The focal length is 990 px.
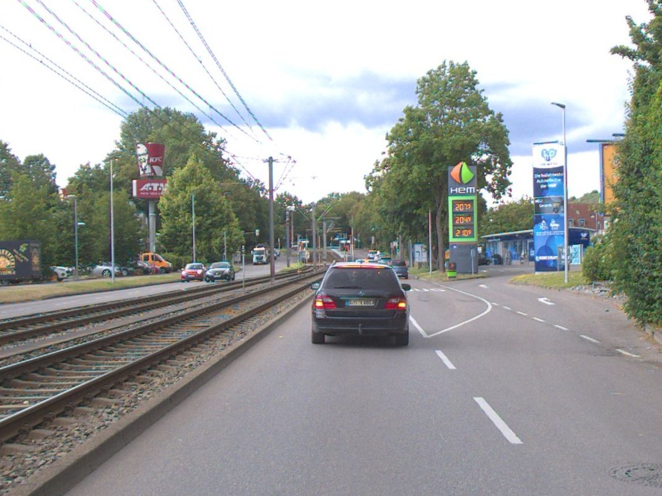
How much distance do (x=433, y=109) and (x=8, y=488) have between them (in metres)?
68.6

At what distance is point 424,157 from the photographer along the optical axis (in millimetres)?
73999

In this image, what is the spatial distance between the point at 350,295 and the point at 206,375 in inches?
199

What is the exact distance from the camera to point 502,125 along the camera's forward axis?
7334 cm

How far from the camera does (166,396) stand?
10.3 m

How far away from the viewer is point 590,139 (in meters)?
38.5

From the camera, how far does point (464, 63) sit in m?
73.0

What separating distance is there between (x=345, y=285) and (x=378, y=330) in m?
0.96

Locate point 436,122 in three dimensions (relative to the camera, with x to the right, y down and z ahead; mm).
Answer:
(8407, -9555, 79182)

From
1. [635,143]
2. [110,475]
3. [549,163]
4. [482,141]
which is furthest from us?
[482,141]

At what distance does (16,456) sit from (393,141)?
2685 inches

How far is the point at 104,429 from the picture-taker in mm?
8386

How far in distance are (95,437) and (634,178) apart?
15.9 meters

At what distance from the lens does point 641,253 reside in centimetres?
2151

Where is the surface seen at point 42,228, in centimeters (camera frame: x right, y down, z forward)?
(-1962, -125, 6918)

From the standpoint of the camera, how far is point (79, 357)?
606 inches

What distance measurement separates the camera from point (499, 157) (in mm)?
75568

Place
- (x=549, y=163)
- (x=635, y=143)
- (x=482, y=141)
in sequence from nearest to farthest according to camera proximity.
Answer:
1. (x=635, y=143)
2. (x=549, y=163)
3. (x=482, y=141)

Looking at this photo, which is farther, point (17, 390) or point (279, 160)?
point (279, 160)

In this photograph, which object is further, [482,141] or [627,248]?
[482,141]

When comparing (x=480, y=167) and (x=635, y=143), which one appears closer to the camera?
(x=635, y=143)

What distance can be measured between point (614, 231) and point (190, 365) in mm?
11893

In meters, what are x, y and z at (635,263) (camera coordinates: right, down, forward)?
(6.69, 0.32, 21.52)
